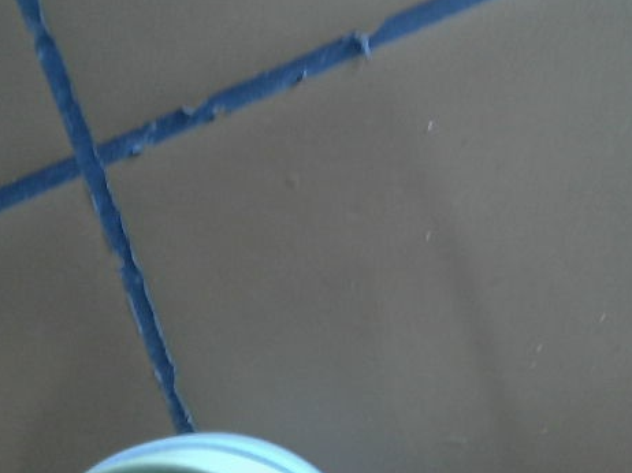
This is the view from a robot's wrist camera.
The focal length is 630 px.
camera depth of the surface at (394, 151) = 258 mm
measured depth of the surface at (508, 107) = 253 mm
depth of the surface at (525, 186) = 252 mm
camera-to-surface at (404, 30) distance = 258 mm
